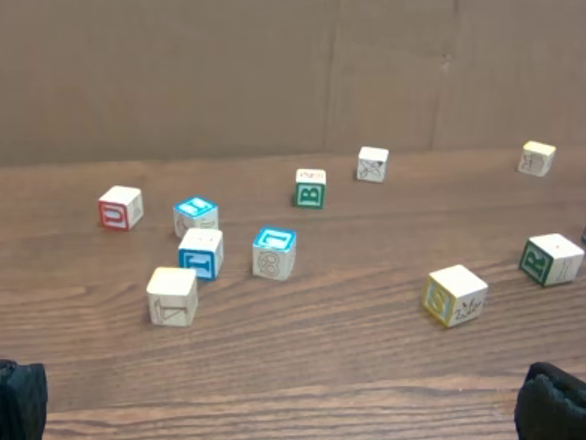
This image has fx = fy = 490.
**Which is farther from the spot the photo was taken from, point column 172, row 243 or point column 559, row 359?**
point column 172, row 243

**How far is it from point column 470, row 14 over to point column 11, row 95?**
about 56.7 centimeters

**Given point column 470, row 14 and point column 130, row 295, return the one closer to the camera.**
point column 130, row 295

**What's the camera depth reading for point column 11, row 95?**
about 57.1 centimeters

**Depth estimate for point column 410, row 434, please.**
about 28.1 centimeters

